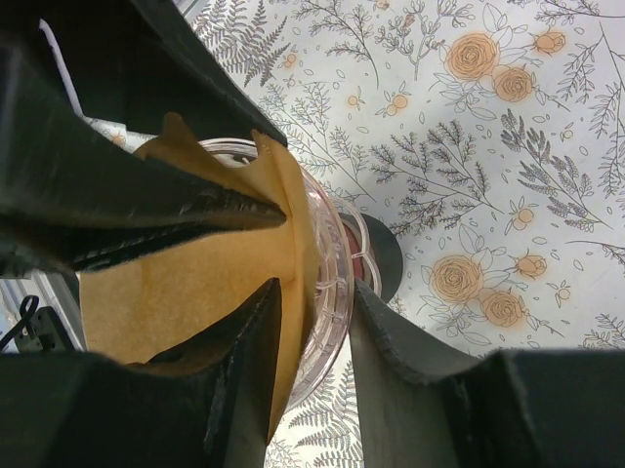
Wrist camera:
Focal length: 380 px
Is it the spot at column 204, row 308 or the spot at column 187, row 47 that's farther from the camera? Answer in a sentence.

The spot at column 204, row 308 is further away.

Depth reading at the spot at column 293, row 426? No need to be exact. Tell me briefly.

Maybe 349 mm.

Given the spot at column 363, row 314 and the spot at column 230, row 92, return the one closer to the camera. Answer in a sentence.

Pretty sure it's the spot at column 363, row 314.

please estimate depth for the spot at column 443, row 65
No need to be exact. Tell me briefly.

Depth: 318 mm.

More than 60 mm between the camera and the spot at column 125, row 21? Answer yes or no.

Yes

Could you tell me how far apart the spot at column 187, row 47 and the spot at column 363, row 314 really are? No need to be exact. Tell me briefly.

Roughly 93 mm.

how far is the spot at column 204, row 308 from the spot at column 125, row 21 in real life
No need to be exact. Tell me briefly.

Just about 111 mm.

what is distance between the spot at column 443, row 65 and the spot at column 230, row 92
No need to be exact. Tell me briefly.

About 251 mm, straight-line.

